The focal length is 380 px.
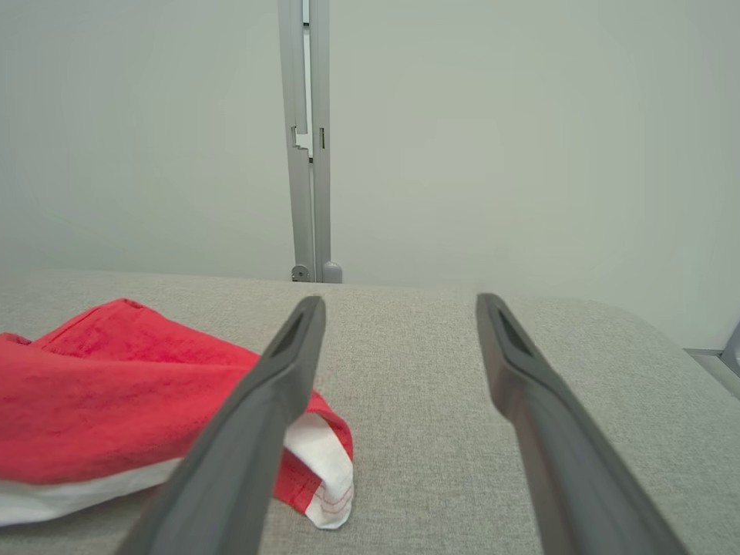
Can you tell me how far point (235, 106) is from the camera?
0.66 m

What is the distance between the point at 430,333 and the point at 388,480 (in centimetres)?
15.9

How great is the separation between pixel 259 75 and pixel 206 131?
0.451ft

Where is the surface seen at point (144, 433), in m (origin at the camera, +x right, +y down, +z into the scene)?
(-0.107, 0.074, 0.183)

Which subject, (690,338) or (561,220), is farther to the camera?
(690,338)

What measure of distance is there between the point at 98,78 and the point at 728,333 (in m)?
1.38

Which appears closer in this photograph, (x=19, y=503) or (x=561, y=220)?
(x=19, y=503)

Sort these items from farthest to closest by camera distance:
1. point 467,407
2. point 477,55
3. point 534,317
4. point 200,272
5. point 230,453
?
point 200,272 → point 477,55 → point 534,317 → point 467,407 → point 230,453

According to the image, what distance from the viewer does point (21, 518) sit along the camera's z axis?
181mm

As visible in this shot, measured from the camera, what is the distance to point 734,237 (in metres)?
0.72

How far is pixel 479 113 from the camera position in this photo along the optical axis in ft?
2.13

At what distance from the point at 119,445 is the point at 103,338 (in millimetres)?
80

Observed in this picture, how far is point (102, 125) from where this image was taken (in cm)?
67.8

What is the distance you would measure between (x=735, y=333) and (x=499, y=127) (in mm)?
741

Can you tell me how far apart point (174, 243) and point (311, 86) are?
0.41 metres

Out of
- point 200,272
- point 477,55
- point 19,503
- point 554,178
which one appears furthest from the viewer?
point 200,272

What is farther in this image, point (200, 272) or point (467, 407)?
point (200, 272)

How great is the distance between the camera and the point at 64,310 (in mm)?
371

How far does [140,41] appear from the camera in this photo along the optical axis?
0.62m

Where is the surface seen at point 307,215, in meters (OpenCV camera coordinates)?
(-0.118, -0.120, 0.745)

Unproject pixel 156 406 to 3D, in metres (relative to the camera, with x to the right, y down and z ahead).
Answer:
(-0.105, 0.064, 0.190)

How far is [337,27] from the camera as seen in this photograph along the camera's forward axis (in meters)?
0.60

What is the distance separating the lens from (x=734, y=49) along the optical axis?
578 mm
